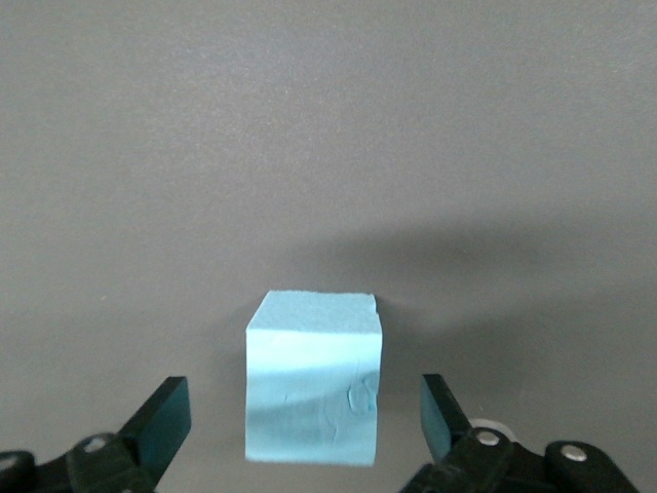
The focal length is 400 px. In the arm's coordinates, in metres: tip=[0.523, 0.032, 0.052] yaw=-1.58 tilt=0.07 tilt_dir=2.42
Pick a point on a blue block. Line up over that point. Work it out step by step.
Blue block: pixel (315, 378)
Where the gripper would land: (306, 401)
Offset right in the picture ≈ 0.005 m
Offset up in the picture ≈ 0.011 m
Picture right, in the arm's axes = (cos(yaw), sin(yaw)) = (cos(-1.58), sin(-1.58)) = (-0.009, -1.000)
Picture up, in the arm's axes = (-sin(yaw), cos(yaw)) = (1.000, -0.009)
Move = offset right · picture right + offset up · picture up = 0.005 · (-0.009, -1.000) + 0.011 · (1.000, -0.009) = (0.011, -0.005) m
Goal = tip + move = (0.523, 0.032) + (0.011, -0.005) = (0.534, 0.027) m
Length of the move = √(0.011² + (-0.005)²) = 0.012 m
Lined up before the move (within 0.02 m)? 0.012 < 0.02, so yes
